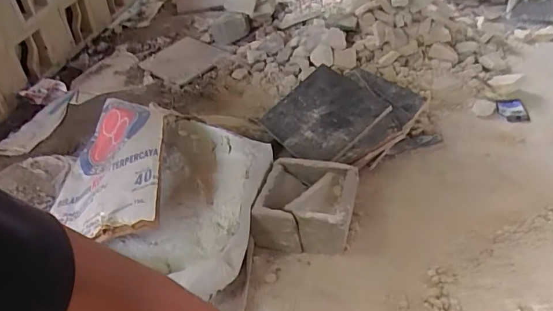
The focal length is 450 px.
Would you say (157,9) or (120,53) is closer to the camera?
(120,53)

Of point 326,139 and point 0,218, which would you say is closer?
point 0,218

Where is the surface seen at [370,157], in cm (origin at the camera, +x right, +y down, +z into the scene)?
(22.6, 0.4, 109.7)

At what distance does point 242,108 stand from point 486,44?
0.950 m

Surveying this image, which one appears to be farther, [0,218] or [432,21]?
[432,21]

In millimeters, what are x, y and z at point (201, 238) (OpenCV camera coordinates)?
(-146, 163, 875)

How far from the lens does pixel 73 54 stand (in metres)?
1.518

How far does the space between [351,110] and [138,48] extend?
84.4cm

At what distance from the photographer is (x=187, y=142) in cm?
106.4

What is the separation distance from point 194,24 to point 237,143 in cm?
77.4

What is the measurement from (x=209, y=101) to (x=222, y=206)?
0.520m

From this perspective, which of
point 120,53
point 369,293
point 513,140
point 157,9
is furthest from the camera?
point 157,9

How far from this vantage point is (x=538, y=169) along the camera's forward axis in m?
1.123

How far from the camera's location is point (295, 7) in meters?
1.964

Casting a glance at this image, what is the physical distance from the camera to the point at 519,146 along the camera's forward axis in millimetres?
1198

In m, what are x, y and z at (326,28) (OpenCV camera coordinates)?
(0.169, -0.431, 1.539)

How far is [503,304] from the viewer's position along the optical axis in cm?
78.5

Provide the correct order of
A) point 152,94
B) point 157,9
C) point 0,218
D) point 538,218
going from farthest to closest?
point 157,9 → point 152,94 → point 538,218 → point 0,218

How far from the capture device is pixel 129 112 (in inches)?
40.24

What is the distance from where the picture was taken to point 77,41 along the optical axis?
1544mm

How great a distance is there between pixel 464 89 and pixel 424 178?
1.477ft

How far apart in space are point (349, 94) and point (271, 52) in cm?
39.3

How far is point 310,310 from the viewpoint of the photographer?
0.839 metres
